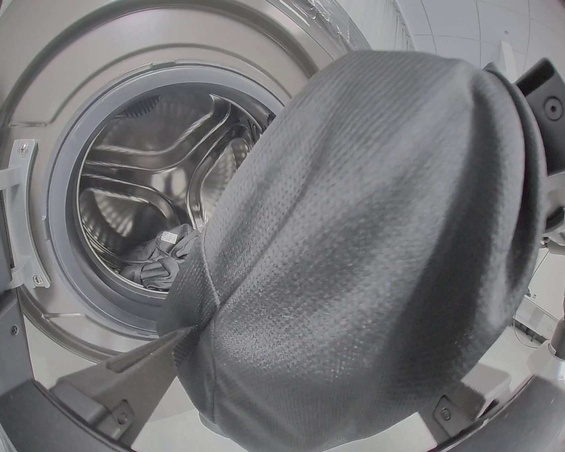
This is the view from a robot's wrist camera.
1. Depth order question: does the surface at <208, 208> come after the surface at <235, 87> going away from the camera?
Yes
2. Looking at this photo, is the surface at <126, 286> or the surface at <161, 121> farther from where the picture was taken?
The surface at <161, 121>
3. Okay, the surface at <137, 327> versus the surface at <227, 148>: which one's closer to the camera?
The surface at <137, 327>
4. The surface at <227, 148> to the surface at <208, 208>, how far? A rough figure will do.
Approx. 0.17 meters
